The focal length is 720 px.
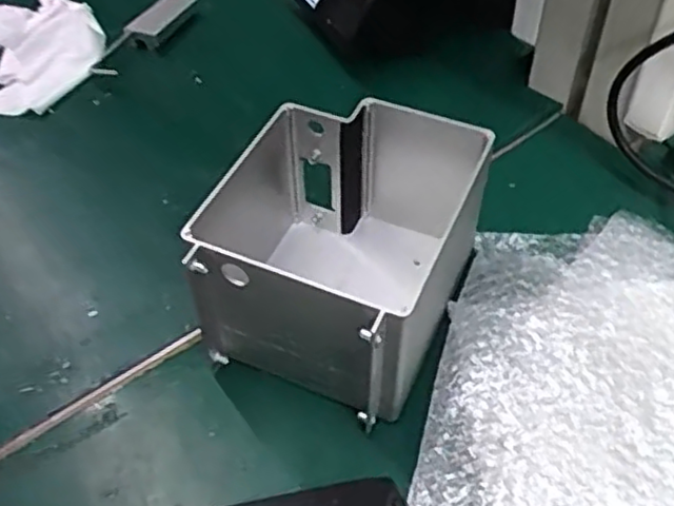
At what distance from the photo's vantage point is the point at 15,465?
0.400 m

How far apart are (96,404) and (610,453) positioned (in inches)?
11.46

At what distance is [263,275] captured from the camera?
0.365m

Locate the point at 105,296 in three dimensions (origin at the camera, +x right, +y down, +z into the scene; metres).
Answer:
(-0.156, 0.029, 0.488)

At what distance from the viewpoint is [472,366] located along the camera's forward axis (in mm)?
424

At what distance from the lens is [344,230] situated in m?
0.514

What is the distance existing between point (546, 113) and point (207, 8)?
12.71 inches

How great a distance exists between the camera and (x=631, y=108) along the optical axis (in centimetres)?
52.5

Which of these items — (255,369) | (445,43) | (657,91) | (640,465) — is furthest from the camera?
(445,43)

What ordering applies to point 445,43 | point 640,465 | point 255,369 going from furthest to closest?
point 445,43 → point 255,369 → point 640,465

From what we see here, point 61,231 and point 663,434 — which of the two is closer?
point 663,434

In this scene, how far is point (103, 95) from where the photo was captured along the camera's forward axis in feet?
2.084

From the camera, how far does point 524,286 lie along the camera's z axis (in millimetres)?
455

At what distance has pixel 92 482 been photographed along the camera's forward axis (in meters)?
0.396

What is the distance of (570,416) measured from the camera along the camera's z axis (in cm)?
40.1

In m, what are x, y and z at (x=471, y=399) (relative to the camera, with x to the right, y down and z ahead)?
(0.077, 0.083, 0.413)

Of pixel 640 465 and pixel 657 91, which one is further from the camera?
pixel 657 91

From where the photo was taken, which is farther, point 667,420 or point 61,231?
point 61,231

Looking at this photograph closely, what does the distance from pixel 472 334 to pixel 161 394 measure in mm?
191

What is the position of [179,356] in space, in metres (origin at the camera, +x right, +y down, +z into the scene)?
(-0.098, 0.065, 0.450)

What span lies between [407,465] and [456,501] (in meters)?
0.033

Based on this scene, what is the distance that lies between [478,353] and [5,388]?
0.283 metres

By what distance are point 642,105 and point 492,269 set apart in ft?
0.553
